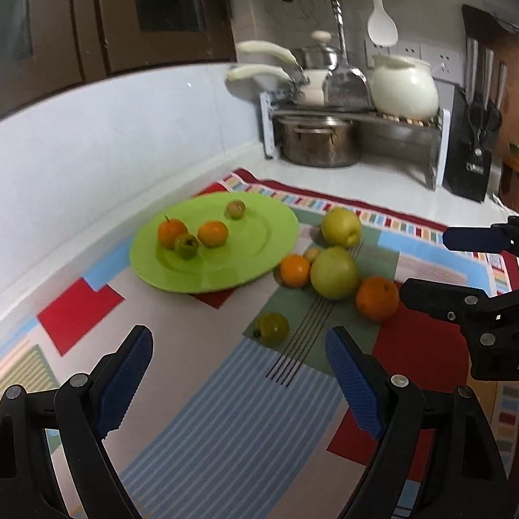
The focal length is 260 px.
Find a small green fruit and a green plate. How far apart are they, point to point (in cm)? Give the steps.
Small green fruit: pixel (187, 245), depth ≈ 29.9 cm
Green plate: pixel (261, 239), depth ≈ 32.2 cm
Gap across the image ≈ 9.0 cm
Depth gap = 32.2 - 29.9 = 2.3 cm
Distance = √(gap across the image² + depth gap²) = √(9.0² + 2.3²) = 9.3 cm
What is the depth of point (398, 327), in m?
0.199
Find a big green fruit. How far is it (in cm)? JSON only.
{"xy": [335, 277], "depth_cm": 21.2}
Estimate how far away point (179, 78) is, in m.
0.343
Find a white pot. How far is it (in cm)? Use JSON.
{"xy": [402, 87], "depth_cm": 31.2}
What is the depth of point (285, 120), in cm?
48.2
